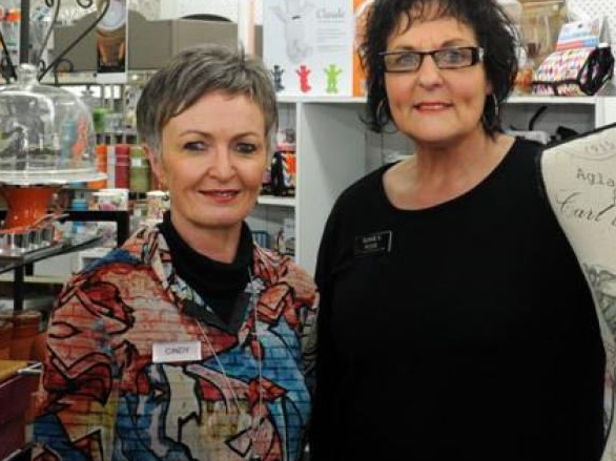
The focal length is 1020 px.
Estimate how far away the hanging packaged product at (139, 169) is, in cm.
481.2
